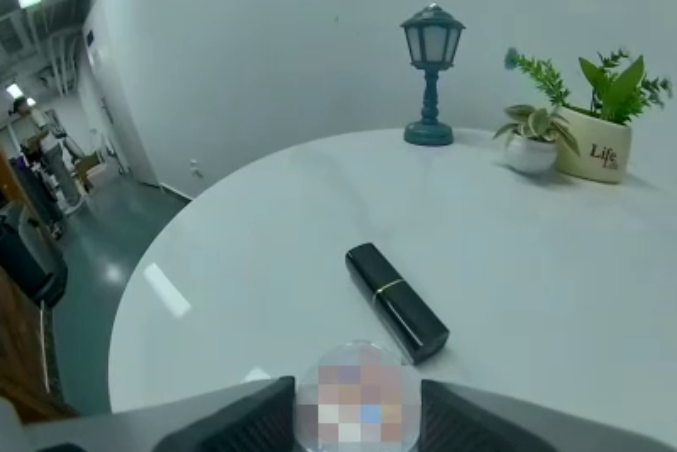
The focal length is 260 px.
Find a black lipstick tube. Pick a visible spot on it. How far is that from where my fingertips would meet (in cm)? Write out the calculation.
Where the fingertips would meet: at (342, 378), depth ≈ 10.7 cm
Black lipstick tube: at (407, 315), depth ≈ 12.0 cm
Ahead = object depth − fingertip depth = 12.0 − 10.7 = 1.3 cm
Right of the fingertips ≈ 3.0 cm
Down from the fingertips ≈ -2.5 cm
Total distance = √(ahead² + right² + down²) = √(1.3² + 3.0² + (-2.5)²) = 4.1 cm
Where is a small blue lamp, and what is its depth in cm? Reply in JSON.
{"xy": [432, 33], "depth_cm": 25.1}
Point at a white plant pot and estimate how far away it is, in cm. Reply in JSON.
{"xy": [527, 156], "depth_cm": 24.8}
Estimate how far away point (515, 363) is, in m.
0.11
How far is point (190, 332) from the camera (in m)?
0.14
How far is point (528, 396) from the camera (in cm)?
10.0
